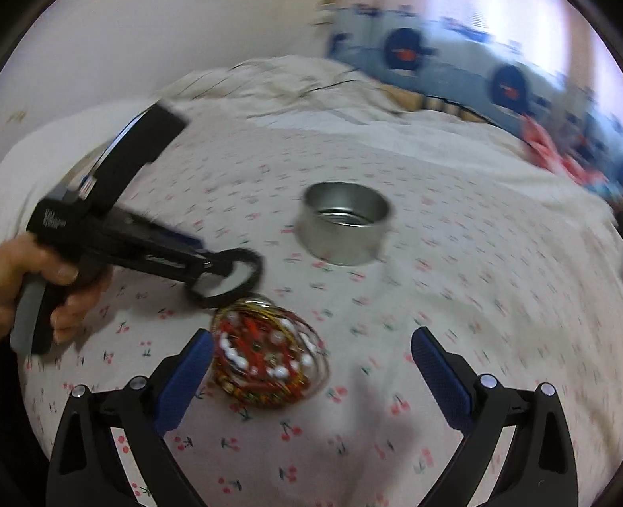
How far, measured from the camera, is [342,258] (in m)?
0.243

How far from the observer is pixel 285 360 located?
14.9 cm

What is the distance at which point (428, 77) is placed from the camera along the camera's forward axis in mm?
725

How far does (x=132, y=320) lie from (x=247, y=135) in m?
0.498

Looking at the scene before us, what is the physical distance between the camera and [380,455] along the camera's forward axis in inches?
4.27

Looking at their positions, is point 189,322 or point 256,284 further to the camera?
point 256,284

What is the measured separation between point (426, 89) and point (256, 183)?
0.905 meters

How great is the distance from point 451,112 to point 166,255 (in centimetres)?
104.5

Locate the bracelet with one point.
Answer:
[231,281]

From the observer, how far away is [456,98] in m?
0.728

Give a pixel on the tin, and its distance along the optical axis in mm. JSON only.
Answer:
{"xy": [344, 228], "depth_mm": 221}

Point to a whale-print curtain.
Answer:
[470, 72]

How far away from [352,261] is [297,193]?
0.145 metres

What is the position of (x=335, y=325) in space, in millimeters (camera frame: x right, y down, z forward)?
(20, 57, 190)

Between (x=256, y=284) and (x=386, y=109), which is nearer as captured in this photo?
(x=256, y=284)

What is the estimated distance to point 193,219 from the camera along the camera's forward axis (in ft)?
0.919

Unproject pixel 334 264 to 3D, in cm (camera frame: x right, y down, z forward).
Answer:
(2.3, 1.1, 24.5)

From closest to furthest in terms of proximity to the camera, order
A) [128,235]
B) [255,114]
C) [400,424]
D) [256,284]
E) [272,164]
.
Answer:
[128,235], [400,424], [256,284], [272,164], [255,114]

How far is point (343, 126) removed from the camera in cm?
58.4

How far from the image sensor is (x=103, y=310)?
16.2 cm
